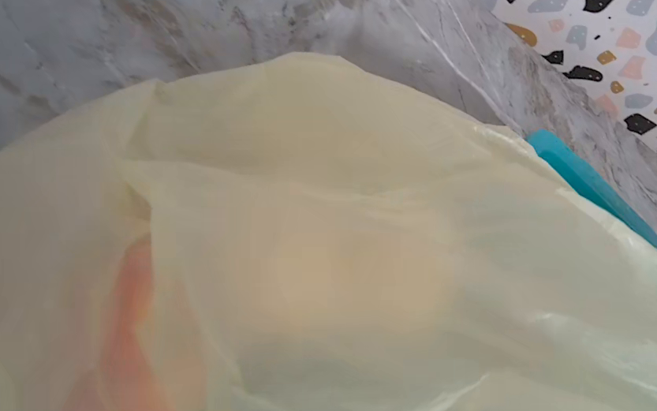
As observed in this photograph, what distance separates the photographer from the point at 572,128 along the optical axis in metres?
0.554

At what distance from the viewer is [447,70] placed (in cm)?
44.6

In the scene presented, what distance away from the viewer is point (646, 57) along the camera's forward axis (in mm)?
563

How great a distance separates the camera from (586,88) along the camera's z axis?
62.8 cm

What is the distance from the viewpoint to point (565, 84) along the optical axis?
0.570m

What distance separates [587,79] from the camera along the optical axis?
0.612 meters

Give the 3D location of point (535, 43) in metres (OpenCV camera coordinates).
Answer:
(0.239, -0.174, 0.573)

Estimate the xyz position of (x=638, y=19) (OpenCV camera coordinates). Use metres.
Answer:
(0.337, -0.190, 0.517)

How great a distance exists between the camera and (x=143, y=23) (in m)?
0.302

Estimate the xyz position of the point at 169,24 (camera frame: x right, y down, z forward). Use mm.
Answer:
(-81, -91, 310)

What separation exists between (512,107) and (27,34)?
1.249 ft

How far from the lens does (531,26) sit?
55.2 centimetres

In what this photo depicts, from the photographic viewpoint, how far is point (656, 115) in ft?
2.142
